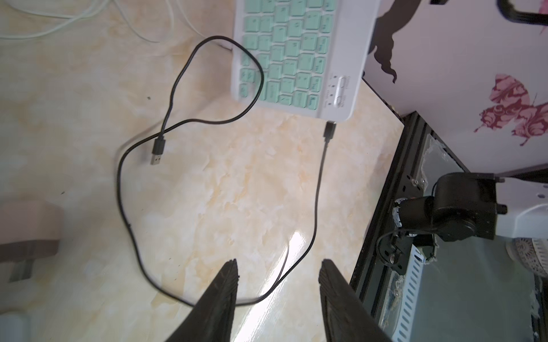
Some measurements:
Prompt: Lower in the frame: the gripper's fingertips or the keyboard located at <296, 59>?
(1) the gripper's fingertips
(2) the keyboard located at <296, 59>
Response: 1

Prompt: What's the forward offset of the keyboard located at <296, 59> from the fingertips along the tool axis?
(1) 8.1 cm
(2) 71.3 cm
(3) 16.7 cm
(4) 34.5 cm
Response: 3

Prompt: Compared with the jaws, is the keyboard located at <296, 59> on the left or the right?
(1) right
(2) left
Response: 1

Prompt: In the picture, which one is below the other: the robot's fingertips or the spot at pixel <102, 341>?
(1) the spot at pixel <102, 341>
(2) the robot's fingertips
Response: 1

